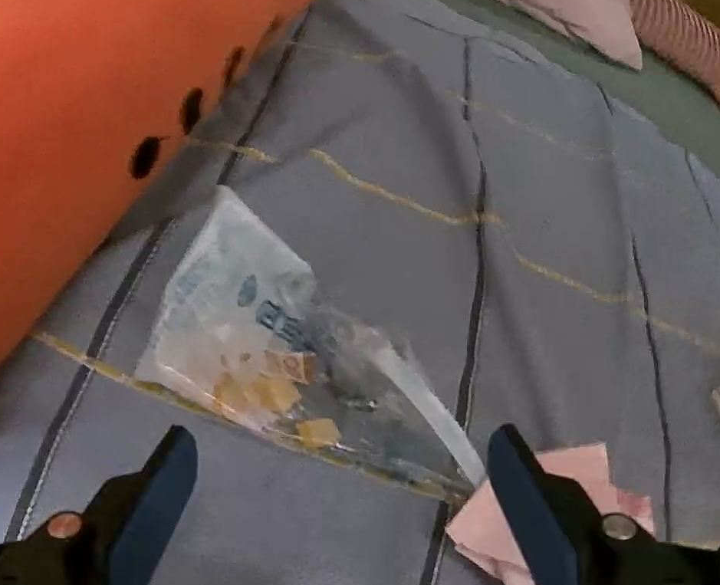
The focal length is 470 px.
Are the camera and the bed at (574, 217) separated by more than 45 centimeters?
No

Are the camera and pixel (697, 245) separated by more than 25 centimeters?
Yes

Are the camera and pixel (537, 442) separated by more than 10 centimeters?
Yes

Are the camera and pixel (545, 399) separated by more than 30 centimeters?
No

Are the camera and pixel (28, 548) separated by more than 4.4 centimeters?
Yes

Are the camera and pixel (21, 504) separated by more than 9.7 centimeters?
Yes

